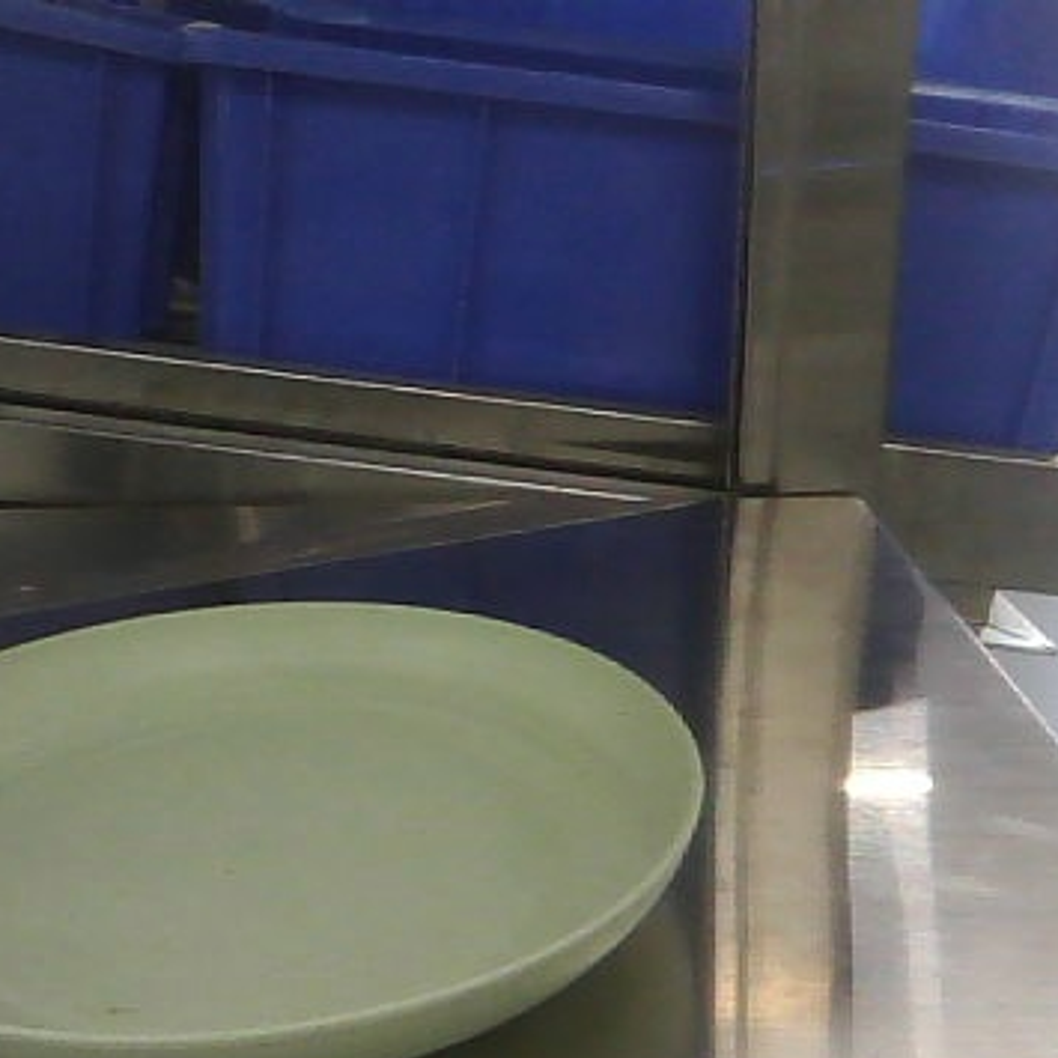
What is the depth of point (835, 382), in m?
0.656
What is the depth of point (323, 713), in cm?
45.0
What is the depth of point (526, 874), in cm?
35.9
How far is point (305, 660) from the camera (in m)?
0.460
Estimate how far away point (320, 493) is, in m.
0.690
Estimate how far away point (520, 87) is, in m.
0.681
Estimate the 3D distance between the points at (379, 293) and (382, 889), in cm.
45.6
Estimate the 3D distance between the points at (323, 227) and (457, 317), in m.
0.078
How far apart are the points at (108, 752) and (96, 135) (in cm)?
46.7
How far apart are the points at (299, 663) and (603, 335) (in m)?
0.342
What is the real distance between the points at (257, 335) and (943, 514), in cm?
35.8
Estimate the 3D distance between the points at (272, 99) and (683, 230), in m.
0.206
